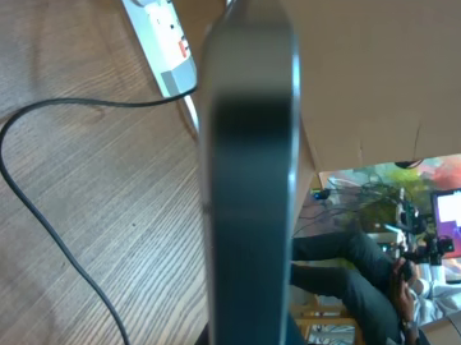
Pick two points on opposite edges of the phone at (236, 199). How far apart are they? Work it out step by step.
Real span ≈ 1.1 cm
Endpoints: (203, 198), (294, 202)
Span in the image = sqrt((294 - 203)^2 + (202 - 198)^2) = 91 px
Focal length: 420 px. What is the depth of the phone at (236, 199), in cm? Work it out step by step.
Distance from the camera = focal length * real span / span in the image = 420 * 1.1 / 91 = 5.1 cm
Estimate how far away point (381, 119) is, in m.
0.84
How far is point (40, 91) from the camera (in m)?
0.33
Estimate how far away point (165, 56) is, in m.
0.45
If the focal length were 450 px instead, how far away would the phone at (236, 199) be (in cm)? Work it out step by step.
Distance from the camera = focal length * real span / span in the image = 450 * 1.1 / 91 = 5.4 cm
